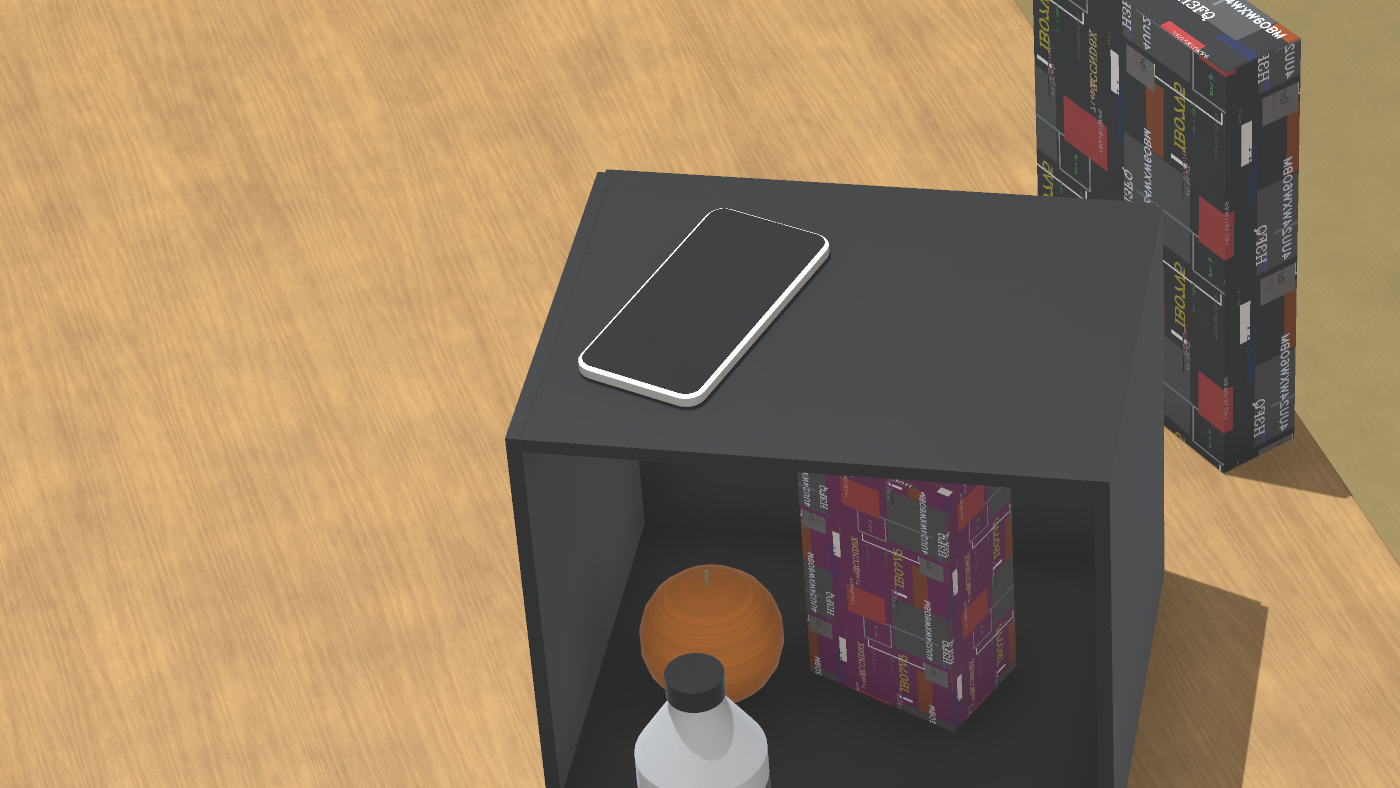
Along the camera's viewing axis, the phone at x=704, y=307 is 8 feet out.
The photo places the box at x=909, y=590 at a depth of 8 feet.
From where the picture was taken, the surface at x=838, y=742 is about 8 feet away.
